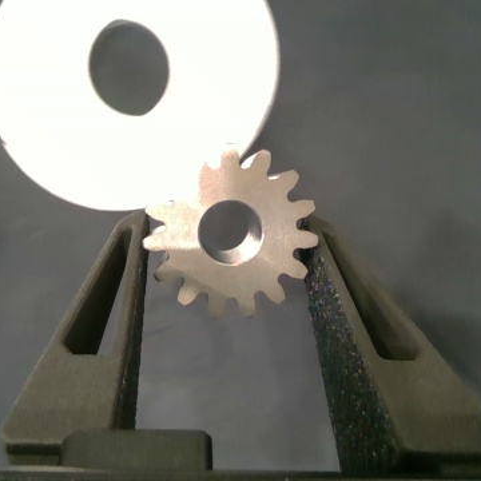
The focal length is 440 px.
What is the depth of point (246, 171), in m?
0.10
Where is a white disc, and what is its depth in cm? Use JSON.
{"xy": [114, 161], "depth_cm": 21.8}
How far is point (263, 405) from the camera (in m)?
0.23
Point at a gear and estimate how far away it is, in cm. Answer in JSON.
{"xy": [238, 271], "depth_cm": 10.6}
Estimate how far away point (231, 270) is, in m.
0.11
